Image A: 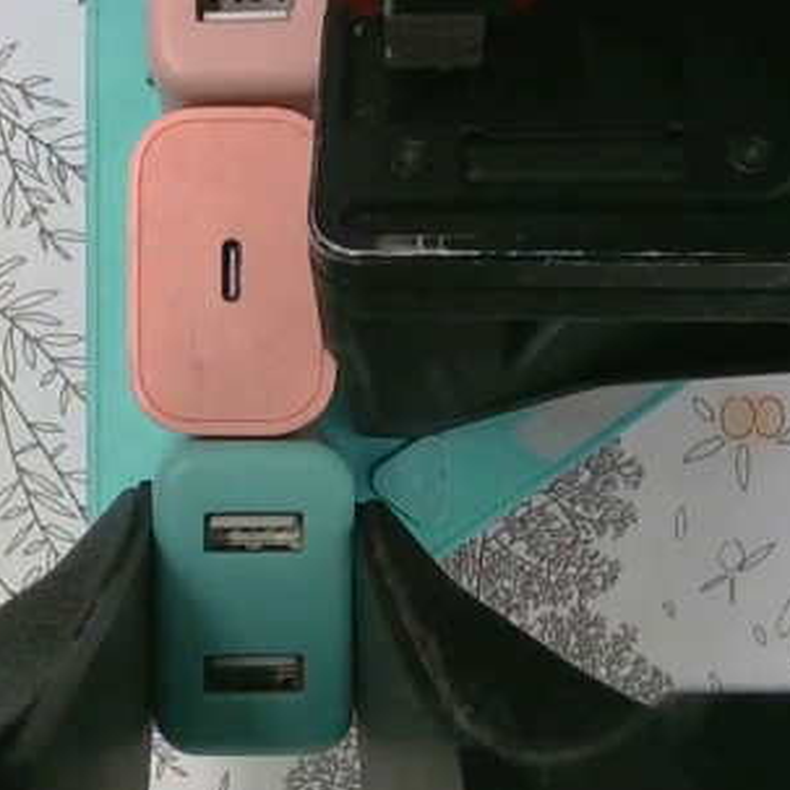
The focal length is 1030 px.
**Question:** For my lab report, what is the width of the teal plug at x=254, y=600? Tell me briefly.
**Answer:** The teal plug at x=254, y=600 has a width of 1.9 cm.

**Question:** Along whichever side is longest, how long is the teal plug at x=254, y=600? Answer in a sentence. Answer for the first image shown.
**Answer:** Along its longest axis, the teal plug at x=254, y=600 measures 3.8 cm.

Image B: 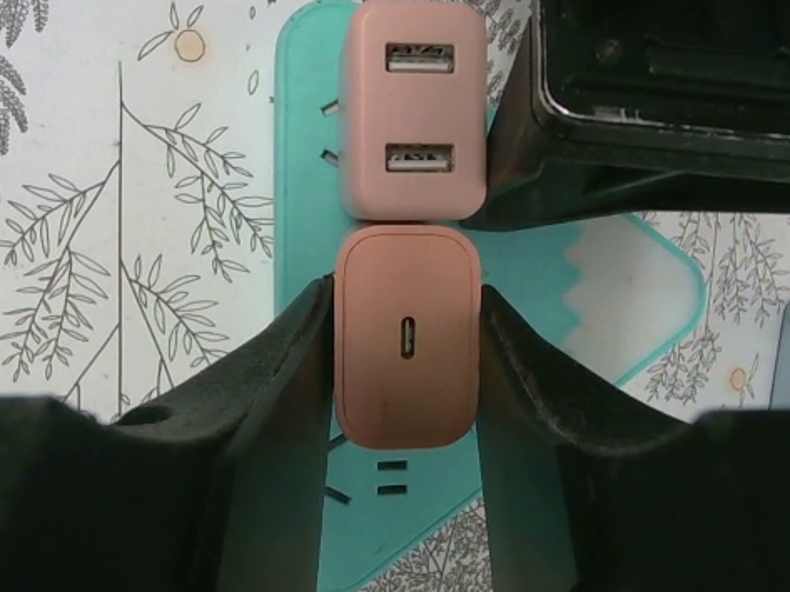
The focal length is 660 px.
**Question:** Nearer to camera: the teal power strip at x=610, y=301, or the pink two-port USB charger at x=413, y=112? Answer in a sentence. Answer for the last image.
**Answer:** Depth-wise, of the teal power strip at x=610, y=301 and the pink two-port USB charger at x=413, y=112, the nearer is the pink two-port USB charger.

